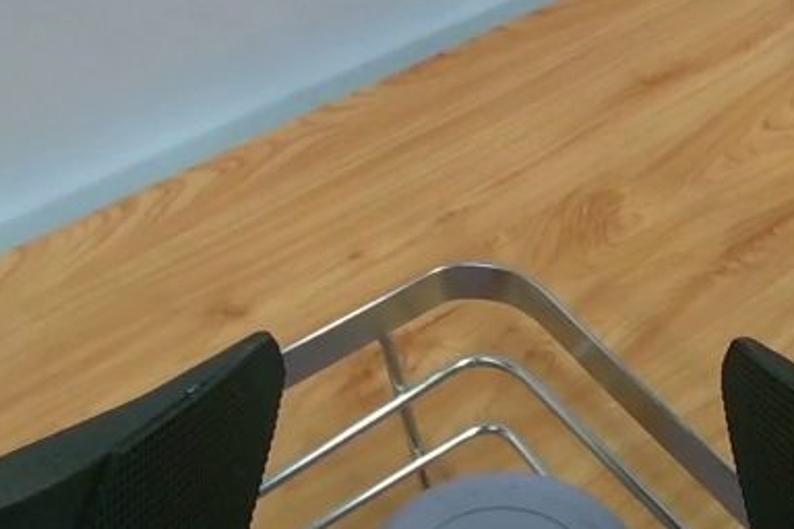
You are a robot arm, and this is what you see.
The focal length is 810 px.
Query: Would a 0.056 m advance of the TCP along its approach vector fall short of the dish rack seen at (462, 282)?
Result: No
